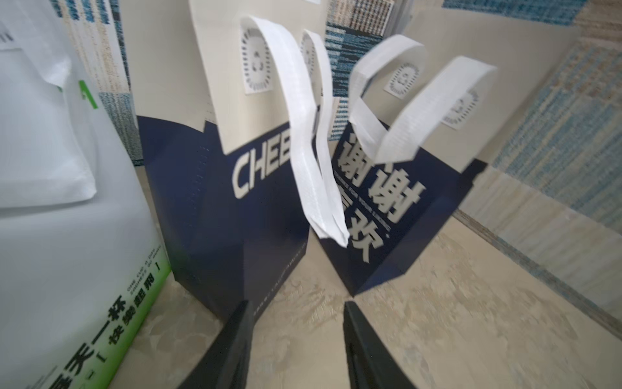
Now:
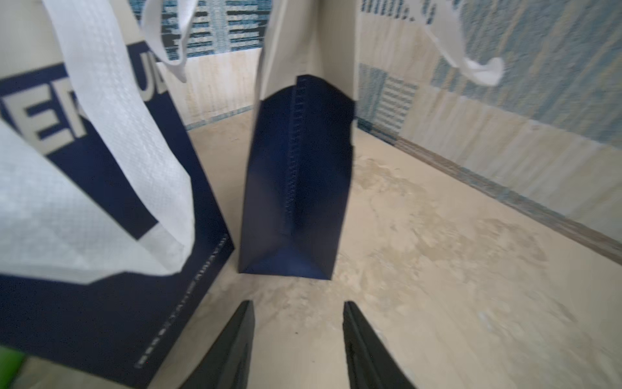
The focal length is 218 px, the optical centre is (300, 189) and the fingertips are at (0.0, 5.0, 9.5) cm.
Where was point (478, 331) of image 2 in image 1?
[509, 381]
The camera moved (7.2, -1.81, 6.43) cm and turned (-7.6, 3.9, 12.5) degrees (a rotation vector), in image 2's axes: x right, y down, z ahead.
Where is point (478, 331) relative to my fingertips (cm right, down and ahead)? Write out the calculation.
Match in image 1: (509, 381)
Lens distortion: small, but non-square pixels can throw off triangulation
Estimated depth ≈ 21.0 cm
Right of the camera ≈ 17.3 cm
Down from the camera ≈ 12.9 cm
Offset = (right, down, depth) − fingertips = (17.3, 12.9, 21.0) − (0.0, 5.0, 9.5) = (17.3, 7.9, 11.5) cm
Is that point where the fingertips would close? no
